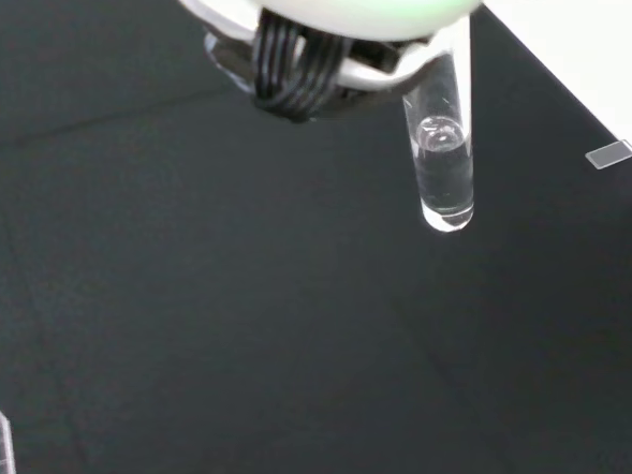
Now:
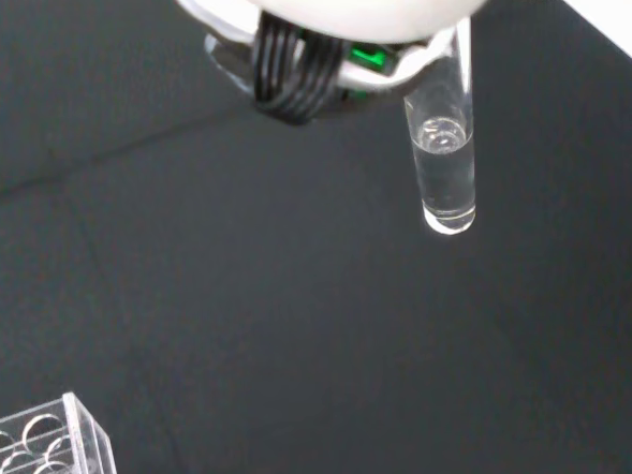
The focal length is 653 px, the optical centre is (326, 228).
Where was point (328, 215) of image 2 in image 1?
[257, 214]
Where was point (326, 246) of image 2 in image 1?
[252, 244]
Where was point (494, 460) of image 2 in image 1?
[395, 465]
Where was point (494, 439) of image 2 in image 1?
[397, 444]
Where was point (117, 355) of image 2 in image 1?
[24, 341]
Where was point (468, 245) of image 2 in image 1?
[392, 253]
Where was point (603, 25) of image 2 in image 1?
[544, 50]
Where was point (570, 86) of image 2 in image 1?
[506, 106]
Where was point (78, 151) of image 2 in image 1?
[6, 131]
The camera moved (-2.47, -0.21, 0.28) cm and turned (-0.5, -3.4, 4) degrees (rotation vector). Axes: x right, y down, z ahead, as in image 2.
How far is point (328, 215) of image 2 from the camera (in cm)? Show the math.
Match in image 1: (257, 214)
Lens distortion: small
With the camera's turn undone = (257, 214) rotated by (0.5, 3.4, -4) degrees = (295, 212)
Shift in x = 295 - 328 = -33 px
Pixels from centre = 295 - 326 = -31 px
Depth = (focal length · move right - pixels from centre · move ahead) / shift = (653 · (-2.47) - (-31) · 0.28) / (-33) = (-1612.91 - (-8.68)) / (-33) = -1604.23 / (-33) = 48.6 cm
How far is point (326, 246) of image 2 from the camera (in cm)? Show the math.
Match in image 1: (252, 244)
Lens distortion: small
With the camera's turn undone = (252, 244) rotated by (0.5, 3.4, -4) degrees = (292, 242)
Shift in x = 292 - 326 = -34 px
Pixels from centre = 292 - 326 = -34 px
Depth = (focal length · move right - pixels from centre · move ahead) / shift = (653 · (-2.47) - (-34) · 0.28) / (-34) = (-1612.91 - (-9.52)) / (-34) = -1603.39 / (-34) = 47.2 cm
